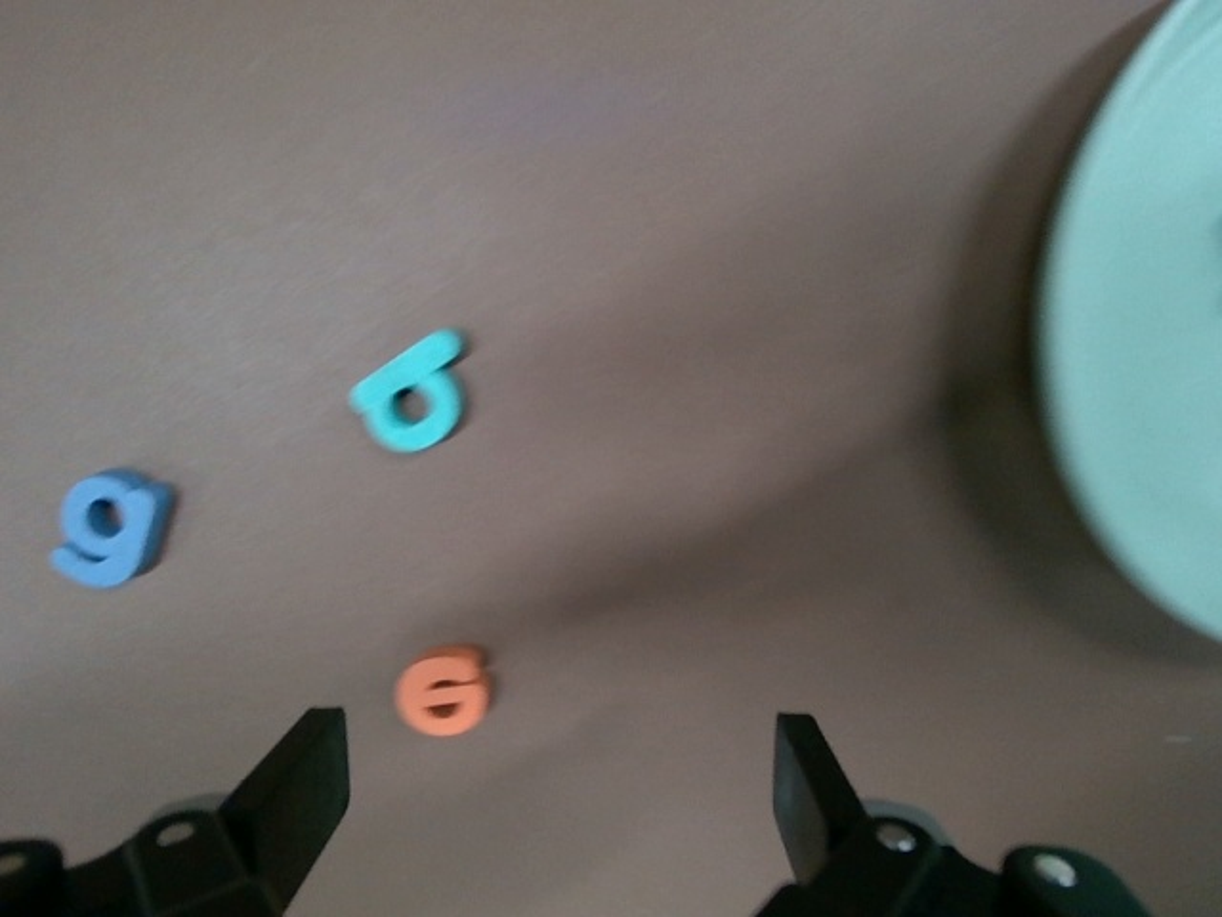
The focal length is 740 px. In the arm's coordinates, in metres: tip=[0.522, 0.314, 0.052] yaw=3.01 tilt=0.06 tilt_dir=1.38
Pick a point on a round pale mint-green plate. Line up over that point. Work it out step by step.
Round pale mint-green plate: pixel (1131, 297)
Going straight down, the gripper lands at: (578, 627)
Offset right in the image ≈ 0.150 m
Offset up in the image ≈ 0.093 m
Image right, in the arm's axes = (cos(yaw), sin(yaw)) = (cos(3.01), sin(3.01)) = (-0.991, 0.131)
Image up, in the arm's axes = (-sin(yaw), cos(yaw)) = (-0.131, -0.991)
Move = offset right × image right + offset up × image up = 0.150 × (-0.991, 0.131) + 0.093 × (-0.131, -0.991) = (-0.161, -0.073) m
New position = tip + move = (0.522, 0.314) + (-0.161, -0.073) = (0.361, 0.241) m
Distance to move = √((-0.161)² + (-0.073)²) = 0.177 m
Already lined up (within 0.02 m)? 0.177 ≥ 0.02, so no
